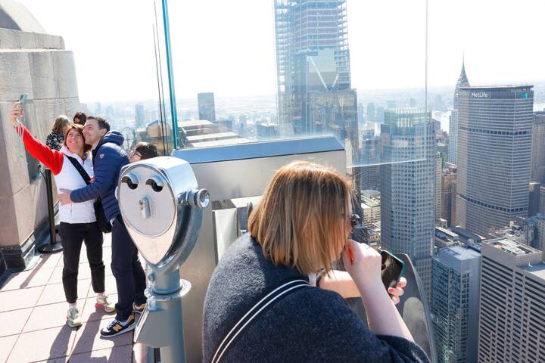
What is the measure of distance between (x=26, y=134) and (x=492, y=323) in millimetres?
21336

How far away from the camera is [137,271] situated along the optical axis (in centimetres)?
296

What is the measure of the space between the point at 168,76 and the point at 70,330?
6.35ft

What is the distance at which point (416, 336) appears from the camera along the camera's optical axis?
1.43 m

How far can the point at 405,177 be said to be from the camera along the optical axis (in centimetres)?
235

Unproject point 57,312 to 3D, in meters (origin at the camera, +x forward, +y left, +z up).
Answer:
(3.17, 1.52, -0.92)

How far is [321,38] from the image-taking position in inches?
78.8

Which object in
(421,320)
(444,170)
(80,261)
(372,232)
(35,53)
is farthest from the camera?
(444,170)

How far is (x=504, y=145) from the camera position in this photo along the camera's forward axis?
27.5 m

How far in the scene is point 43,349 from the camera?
270 cm

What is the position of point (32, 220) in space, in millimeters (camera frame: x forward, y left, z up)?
(4457, 2372, -386)

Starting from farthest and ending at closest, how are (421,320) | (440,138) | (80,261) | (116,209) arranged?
(440,138) → (80,261) → (116,209) → (421,320)

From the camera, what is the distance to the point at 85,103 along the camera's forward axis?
6648 millimetres

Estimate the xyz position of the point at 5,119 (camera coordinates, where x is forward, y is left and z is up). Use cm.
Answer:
(393, 233, 55)

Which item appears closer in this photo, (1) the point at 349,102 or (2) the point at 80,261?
(1) the point at 349,102

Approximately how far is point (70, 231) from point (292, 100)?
166 centimetres

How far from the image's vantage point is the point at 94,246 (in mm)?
2908

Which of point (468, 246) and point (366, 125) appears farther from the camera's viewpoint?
point (468, 246)

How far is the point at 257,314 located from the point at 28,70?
15.7 ft

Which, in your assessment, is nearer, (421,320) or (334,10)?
(421,320)

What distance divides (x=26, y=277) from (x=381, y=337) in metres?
3.79

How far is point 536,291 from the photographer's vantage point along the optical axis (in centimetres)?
1673

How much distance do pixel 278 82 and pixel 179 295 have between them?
112 centimetres
